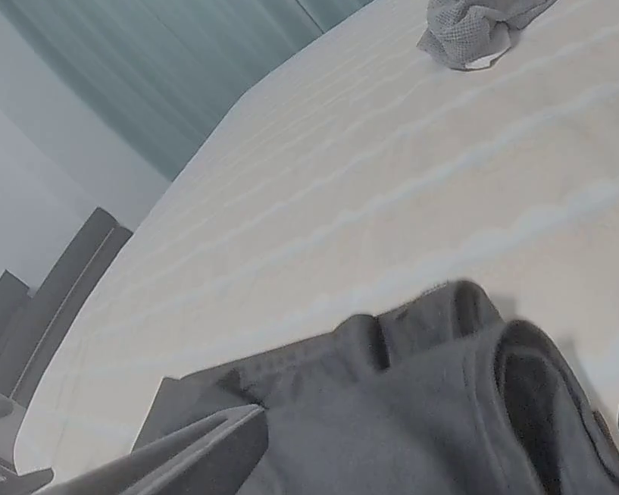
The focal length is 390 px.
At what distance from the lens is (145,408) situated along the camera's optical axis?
1.193ft

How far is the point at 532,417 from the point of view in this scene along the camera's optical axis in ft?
0.339

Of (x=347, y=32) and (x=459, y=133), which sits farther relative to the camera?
(x=347, y=32)

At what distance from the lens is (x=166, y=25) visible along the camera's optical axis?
5.975 ft

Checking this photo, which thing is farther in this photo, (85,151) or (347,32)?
(85,151)

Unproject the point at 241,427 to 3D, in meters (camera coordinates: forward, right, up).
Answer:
(0.092, -0.018, -0.042)

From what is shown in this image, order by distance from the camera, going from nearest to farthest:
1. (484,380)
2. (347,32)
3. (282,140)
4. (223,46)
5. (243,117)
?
(484,380) < (282,140) < (347,32) < (243,117) < (223,46)

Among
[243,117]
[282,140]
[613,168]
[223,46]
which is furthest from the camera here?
[223,46]

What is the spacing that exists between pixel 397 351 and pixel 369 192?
154 millimetres

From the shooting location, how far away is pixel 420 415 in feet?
0.432

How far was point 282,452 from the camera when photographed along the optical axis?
0.175 meters

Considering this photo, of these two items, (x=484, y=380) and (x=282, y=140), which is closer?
(x=484, y=380)

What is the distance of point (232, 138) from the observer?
3.161 feet

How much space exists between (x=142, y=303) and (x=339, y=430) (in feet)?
1.658

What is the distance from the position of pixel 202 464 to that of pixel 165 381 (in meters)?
0.274

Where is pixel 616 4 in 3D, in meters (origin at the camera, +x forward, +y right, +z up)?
(0.208, 0.228, 0.194)

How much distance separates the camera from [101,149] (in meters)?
2.480

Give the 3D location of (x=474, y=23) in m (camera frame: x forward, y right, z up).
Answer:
(0.270, 0.126, 0.185)

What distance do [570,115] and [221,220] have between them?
445mm

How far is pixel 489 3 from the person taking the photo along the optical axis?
278 mm

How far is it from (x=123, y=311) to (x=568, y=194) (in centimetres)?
66.7

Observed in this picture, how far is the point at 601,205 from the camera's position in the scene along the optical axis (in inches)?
5.38

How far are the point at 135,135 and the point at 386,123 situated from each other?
2589 mm
